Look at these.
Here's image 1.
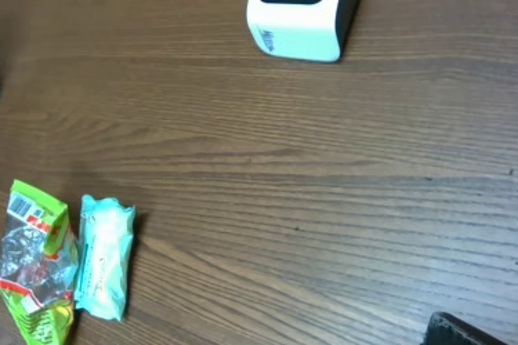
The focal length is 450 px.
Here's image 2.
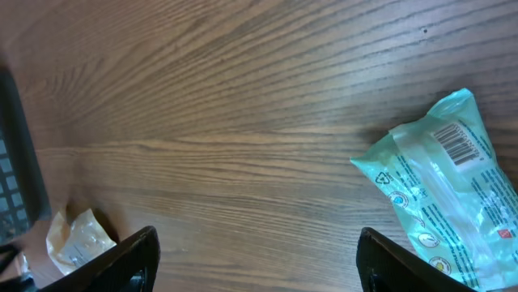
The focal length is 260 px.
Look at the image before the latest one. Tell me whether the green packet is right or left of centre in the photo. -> left
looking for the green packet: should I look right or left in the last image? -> right
